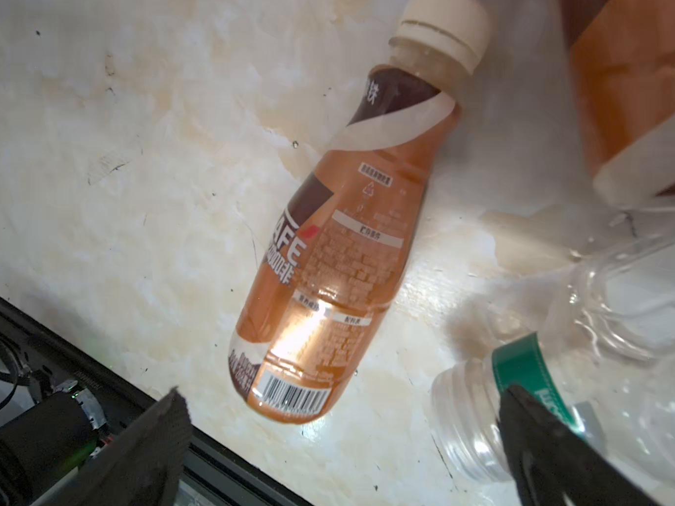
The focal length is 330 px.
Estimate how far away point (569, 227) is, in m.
0.13
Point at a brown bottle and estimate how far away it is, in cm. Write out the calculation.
Pixel: (328, 279)
Opposite edges: (305, 180), (416, 224)
Span in the image = sqrt((416 - 305)^2 + (224 - 180)^2) = 119 px
Physical span ≈ 4.5 cm
Distance = focal length * physical span / span in the image = 330 * 4.5 / 119 = 12.5 cm
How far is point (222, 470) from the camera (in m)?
0.27
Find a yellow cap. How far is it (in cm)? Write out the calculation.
Pixel: (446, 21)
Opposite edges: (407, 3), (488, 43)
Span in the image = sqrt((488 - 407)^2 + (43 - 3)^2) = 90 px
Physical span ≈ 3.1 cm
Distance = focal length * physical span / span in the image = 330 * 3.1 / 90 = 11.4 cm
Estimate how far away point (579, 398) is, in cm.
10.2
